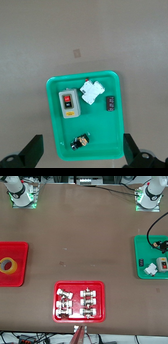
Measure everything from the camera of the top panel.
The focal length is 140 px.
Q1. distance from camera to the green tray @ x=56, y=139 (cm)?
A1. 52.4 cm

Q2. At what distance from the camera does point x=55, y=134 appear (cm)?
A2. 52.2 cm

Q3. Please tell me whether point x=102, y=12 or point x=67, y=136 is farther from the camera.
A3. point x=67, y=136

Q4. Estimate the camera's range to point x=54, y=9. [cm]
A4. 48.9 cm

